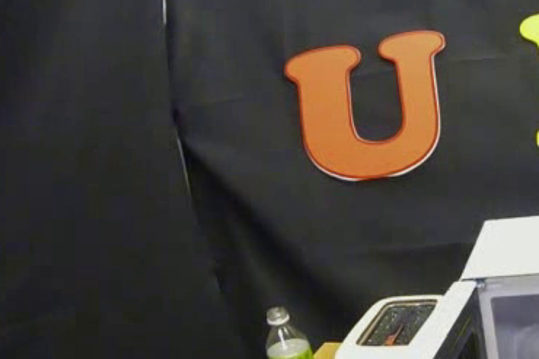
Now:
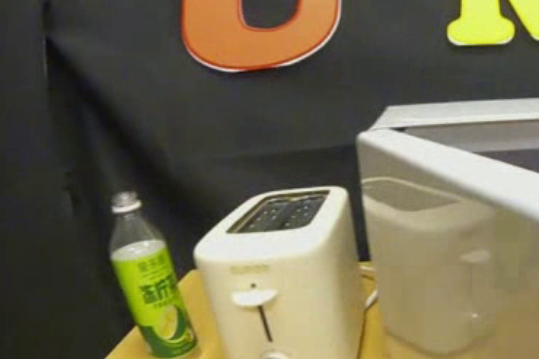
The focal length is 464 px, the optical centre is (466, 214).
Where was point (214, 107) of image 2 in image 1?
[341, 209]
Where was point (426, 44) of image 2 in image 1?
[519, 151]
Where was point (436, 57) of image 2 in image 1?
[530, 162]
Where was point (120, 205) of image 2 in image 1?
[272, 318]
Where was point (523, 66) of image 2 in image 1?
out of view
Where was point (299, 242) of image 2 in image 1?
[410, 357]
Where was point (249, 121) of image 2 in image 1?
[372, 222]
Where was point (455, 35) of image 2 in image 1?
out of view
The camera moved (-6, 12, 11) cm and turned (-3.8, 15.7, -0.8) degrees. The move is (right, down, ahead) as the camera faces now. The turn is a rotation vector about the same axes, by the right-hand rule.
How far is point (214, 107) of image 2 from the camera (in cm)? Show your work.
In image 1: (341, 209)
Lens distortion: too large to triangulate
Estimated depth ≈ 61.4 cm
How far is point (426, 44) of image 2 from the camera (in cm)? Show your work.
In image 1: (519, 151)
Lens distortion: too large to triangulate
Estimated depth ≈ 68.3 cm
